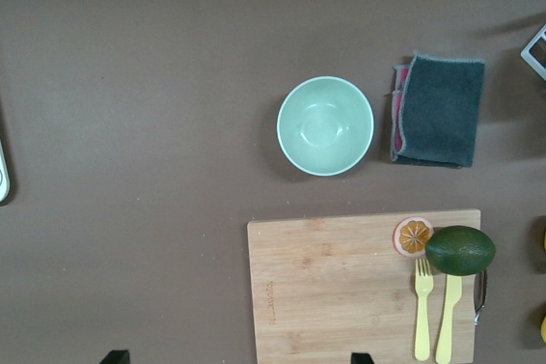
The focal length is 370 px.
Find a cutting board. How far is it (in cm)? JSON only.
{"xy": [334, 295], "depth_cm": 54.4}
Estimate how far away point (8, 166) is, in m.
0.526
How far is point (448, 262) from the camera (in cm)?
48.0
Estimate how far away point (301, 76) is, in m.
0.501
